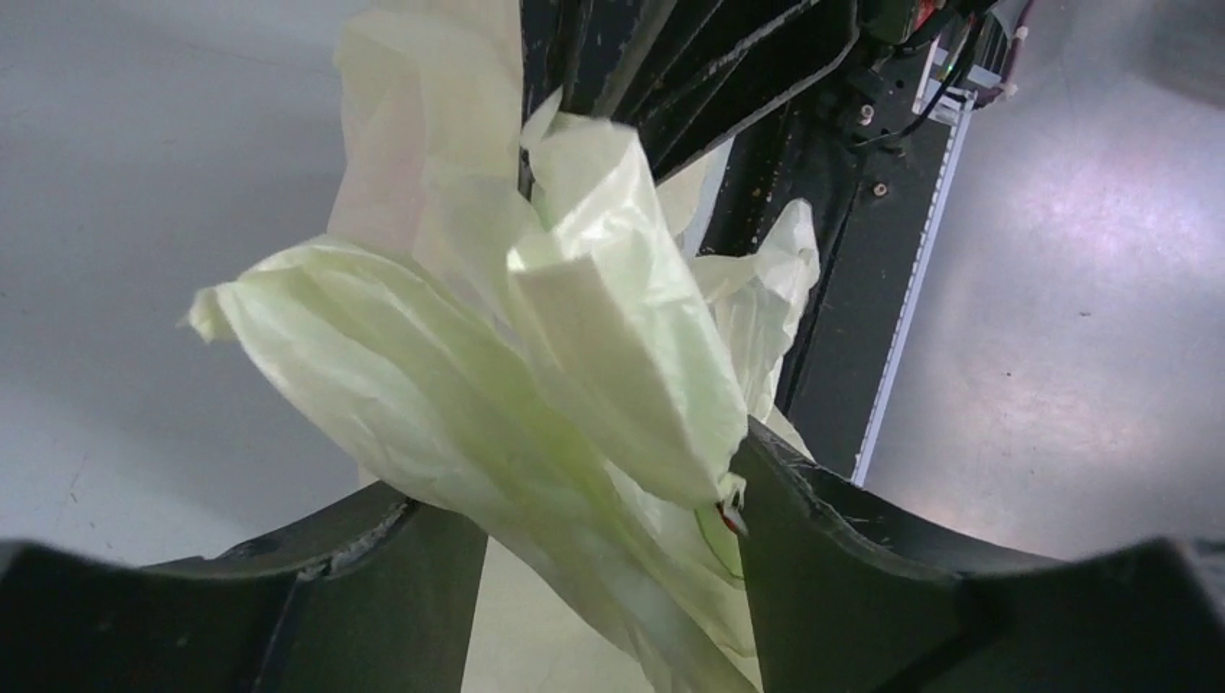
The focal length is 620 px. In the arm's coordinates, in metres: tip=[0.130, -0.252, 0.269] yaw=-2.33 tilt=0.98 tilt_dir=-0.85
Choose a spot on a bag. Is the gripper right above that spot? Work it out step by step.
Bag: pixel (578, 332)
Spot straight below the gripper: (610, 426)
Error right in the picture ≈ -0.012 m
Error up in the picture ≈ 0.014 m
Picture right, in the arm's axes = (cos(yaw), sin(yaw)) = (cos(-2.33), sin(-2.33)) = (-0.688, -0.725)
Picture up, in the arm's axes = (-sin(yaw), cos(yaw)) = (0.725, -0.688)
Move = error right · picture right + error up · picture up = -0.012 · (-0.688, -0.725) + 0.014 · (0.725, -0.688) = (0.018, -0.001) m
Target = tip + move = (0.130, -0.252) + (0.018, -0.001) = (0.148, -0.253) m
Distance to move = √(0.018² + (-0.001)²) = 0.018 m
Lined up (within 0.02 m)? 0.018 < 0.02, so yes
